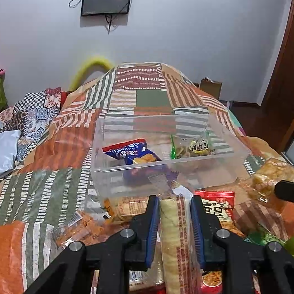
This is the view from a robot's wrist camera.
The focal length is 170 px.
- Find which of the blue chip packet seen at <134, 152> and the orange cracker pack seen at <83, 225> lies farther from the camera.
A. the orange cracker pack
B. the blue chip packet
- B
- Which is the far one, the green-edged snack bag seen at <192, 149> or point <254, 32>?
A. the green-edged snack bag seen at <192, 149>
B. point <254, 32>
- B
- Roughly how much farther back than point <222, 117> is point <285, 72>?
A. 53.4cm
B. 149.5cm
C. 89.4cm
D. 31.9cm
- C
- How far into the scene is point <263, 126>, counting from the camera?
A. 175.4cm
B. 369.4cm
C. 120.9cm
D. 254.5cm
- A
- What's the distance to point <278, 235> from the camera position?
A. 10.9cm
B. 18.6cm
C. 6.4cm
D. 31.5cm
- B
- From the camera, how far is point <139, 262>?
A. 11.9cm
B. 3.2cm
C. 6.2cm
- C
